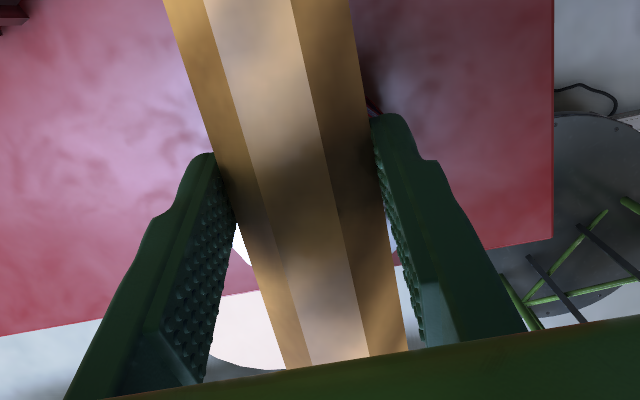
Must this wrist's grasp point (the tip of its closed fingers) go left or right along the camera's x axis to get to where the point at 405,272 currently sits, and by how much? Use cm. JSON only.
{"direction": "right", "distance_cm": 2.6}

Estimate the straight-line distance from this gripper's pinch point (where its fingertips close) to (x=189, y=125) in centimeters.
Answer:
10.3

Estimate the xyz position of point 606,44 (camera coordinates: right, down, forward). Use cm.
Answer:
(68.2, -37.0, 96.9)

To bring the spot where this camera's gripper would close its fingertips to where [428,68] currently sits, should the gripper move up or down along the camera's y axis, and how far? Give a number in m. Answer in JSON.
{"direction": "up", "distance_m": 0.049}

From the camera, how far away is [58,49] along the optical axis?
208mm

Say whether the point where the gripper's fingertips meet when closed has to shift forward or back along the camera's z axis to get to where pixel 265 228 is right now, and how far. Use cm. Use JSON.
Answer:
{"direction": "back", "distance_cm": 2.3}

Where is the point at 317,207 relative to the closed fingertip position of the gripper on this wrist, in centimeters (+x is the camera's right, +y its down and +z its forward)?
(0.6, 2.1, -2.9)

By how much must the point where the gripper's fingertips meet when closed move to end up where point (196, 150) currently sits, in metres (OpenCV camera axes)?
(-0.062, -0.009, 0.083)

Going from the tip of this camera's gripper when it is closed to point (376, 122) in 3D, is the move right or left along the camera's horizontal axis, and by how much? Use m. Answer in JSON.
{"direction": "right", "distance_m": 0.024}

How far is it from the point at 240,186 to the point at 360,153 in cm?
3.7

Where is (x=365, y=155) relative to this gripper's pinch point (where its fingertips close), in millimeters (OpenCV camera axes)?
(20, 5, -23)

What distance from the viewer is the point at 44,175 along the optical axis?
0.24 meters

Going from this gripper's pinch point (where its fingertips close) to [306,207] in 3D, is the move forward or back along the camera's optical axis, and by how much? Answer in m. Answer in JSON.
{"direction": "back", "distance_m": 0.029}

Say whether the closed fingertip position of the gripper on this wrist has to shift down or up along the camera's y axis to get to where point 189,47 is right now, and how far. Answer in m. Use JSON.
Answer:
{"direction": "up", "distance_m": 0.022}

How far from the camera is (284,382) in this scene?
0.157ft

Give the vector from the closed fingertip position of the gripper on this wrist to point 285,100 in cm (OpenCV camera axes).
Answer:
(-0.2, -0.7, -4.1)

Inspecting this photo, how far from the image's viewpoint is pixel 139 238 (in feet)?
0.83

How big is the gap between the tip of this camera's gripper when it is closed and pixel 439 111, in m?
0.10

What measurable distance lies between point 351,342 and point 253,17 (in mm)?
103
